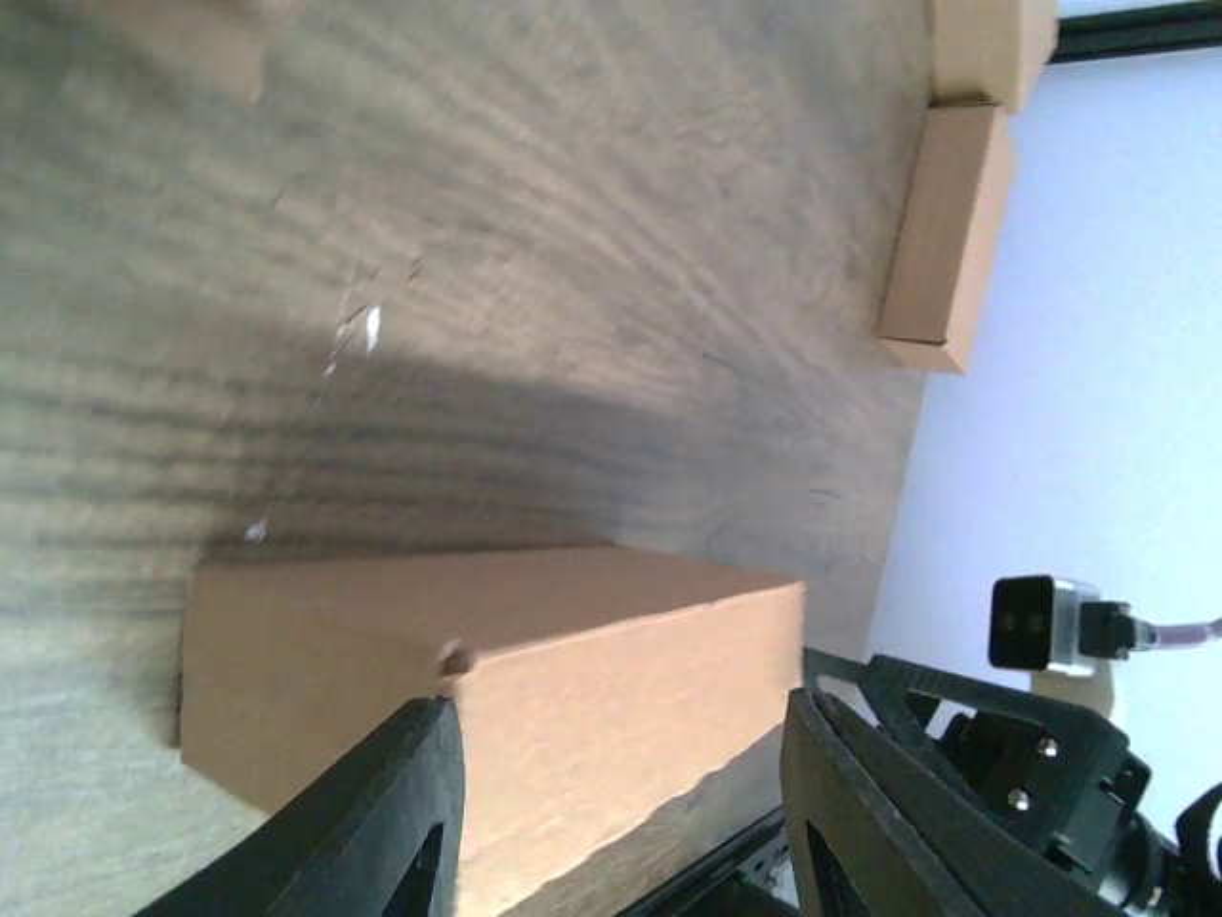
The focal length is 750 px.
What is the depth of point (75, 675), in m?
0.167
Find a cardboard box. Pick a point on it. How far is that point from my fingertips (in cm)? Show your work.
Where the fingertips would meet: pixel (623, 737), depth ≈ 9.5 cm
Cardboard box: pixel (965, 157), depth ≈ 54.9 cm
Forward = object depth − fingertip depth = 54.9 − 9.5 = 45.4 cm
Right of the fingertips ≈ 25.6 cm
Down from the fingertips ≈ -26.2 cm
Distance = √(forward² + right² + down²) = √(45.4² + 25.6² + (-26.2)²) = 58.3 cm
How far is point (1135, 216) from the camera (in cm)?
68.6
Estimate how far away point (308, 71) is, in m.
0.184
